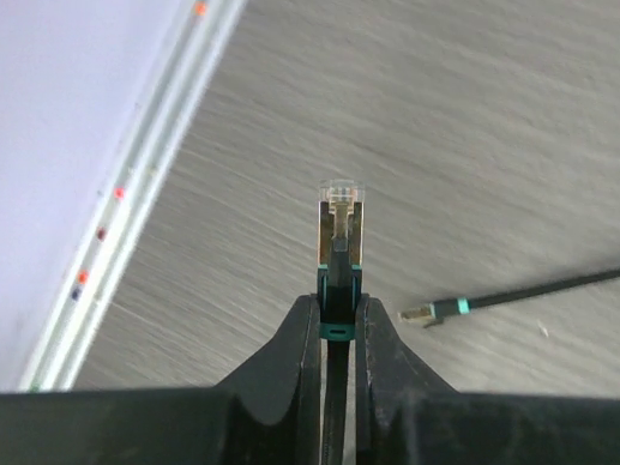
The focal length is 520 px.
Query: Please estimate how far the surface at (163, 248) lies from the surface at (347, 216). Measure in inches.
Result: around 10.9 in
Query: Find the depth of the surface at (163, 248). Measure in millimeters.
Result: around 381 mm
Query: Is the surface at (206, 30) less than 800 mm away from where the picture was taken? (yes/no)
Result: yes
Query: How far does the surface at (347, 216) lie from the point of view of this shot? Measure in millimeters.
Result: around 130 mm
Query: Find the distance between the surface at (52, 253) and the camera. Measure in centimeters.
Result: around 42.6 cm
